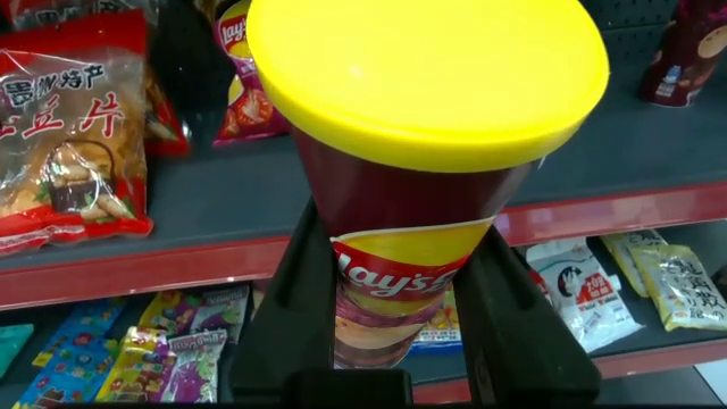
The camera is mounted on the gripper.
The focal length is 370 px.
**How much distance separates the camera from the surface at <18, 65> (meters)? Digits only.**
0.387

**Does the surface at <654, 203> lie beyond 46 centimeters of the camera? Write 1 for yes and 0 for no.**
0

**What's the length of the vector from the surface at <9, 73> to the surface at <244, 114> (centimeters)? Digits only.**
24.3

